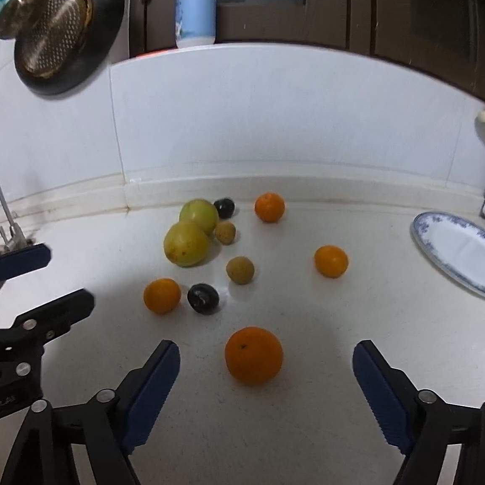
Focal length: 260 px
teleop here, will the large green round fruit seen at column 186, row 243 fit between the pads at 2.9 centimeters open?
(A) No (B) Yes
A

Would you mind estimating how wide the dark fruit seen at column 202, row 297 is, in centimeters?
2.7 centimeters

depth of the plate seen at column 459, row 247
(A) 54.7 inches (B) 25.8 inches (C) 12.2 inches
C

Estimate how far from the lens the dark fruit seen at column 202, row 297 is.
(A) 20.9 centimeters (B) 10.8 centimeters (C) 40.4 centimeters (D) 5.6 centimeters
A

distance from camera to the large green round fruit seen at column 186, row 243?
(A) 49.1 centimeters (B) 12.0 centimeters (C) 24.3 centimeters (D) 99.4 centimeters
C

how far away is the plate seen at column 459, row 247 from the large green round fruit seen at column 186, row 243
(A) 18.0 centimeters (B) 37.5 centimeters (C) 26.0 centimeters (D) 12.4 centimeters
B

